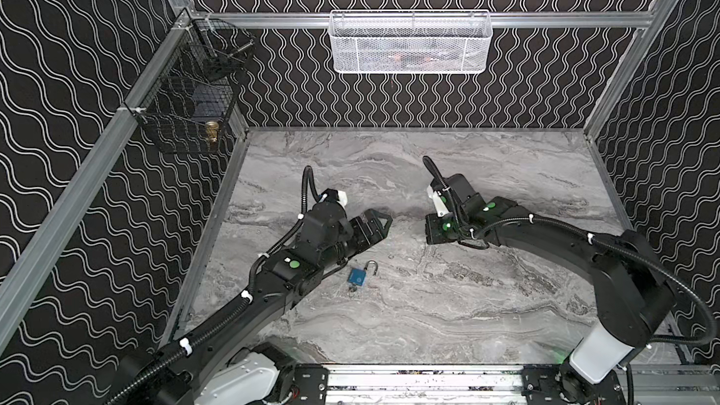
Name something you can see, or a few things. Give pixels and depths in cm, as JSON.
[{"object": "blue padlock", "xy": [357, 277], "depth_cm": 90.2}, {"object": "aluminium base rail", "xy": [320, 389], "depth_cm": 75.2}, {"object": "white wire basket", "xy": [457, 45], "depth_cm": 95.8}, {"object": "black wire basket", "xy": [187, 107], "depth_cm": 94.5}, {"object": "brass padlock in basket", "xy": [212, 126], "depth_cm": 82.2}]
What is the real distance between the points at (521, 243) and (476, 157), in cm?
58.6
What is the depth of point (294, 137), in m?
1.204
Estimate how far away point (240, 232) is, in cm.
98.9
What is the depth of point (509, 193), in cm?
107.0
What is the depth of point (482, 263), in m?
0.932
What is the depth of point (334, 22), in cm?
92.3
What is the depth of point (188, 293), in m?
0.930
